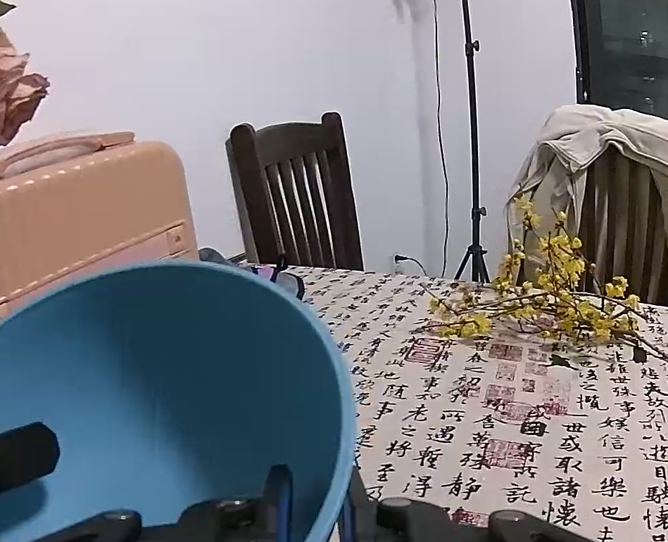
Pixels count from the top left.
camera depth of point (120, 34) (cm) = 72
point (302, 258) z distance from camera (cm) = 116
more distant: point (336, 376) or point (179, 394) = point (179, 394)
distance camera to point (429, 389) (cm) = 49
